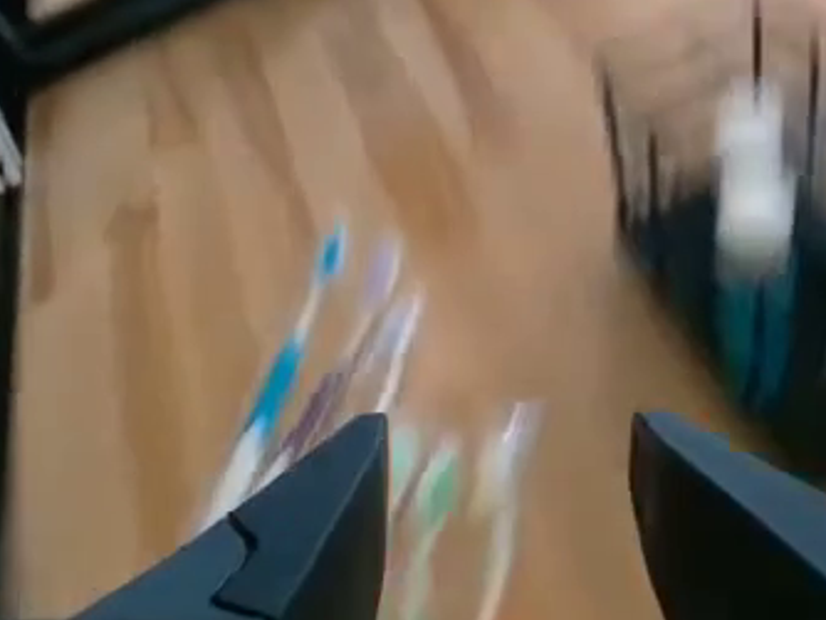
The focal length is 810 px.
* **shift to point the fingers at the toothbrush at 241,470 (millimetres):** 105 left and 139 down
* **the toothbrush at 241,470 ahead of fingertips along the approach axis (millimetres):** 223
